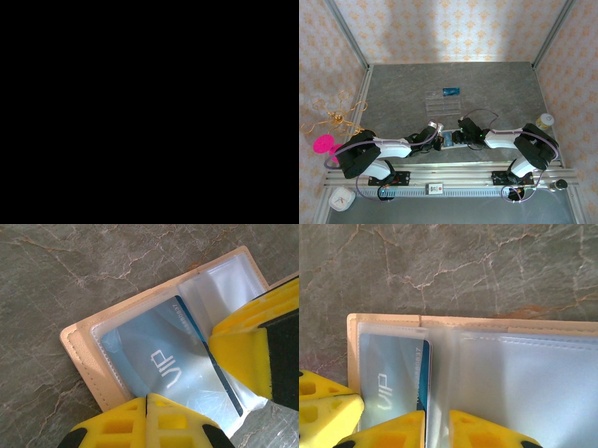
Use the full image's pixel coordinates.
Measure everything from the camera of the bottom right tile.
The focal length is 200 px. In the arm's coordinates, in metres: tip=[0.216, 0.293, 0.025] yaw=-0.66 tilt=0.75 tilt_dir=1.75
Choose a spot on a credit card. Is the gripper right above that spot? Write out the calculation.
Credit card: at (391, 377)
Where the gripper would land: (445, 415)
Offset right in the image ≈ -0.033 m
Offset up in the image ≈ 0.017 m
Image right, in the arm's axes = (cos(yaw), sin(yaw)) = (cos(-0.66), sin(-0.66)) = (0.790, -0.613)
Image up, in the arm's axes = (-sin(yaw), cos(yaw)) = (0.613, 0.790)
Move = offset right · image right + offset up · image up = -0.033 · (0.790, -0.613) + 0.017 · (0.613, 0.790) = (-0.016, 0.034) m
Goal = tip + move = (0.216, 0.293) + (-0.016, 0.034) = (0.200, 0.327) m
Distance to move = √((-0.016)² + 0.034²) = 0.038 m
Lined up (within 0.02 m)? 0.038 ≥ 0.02, so no
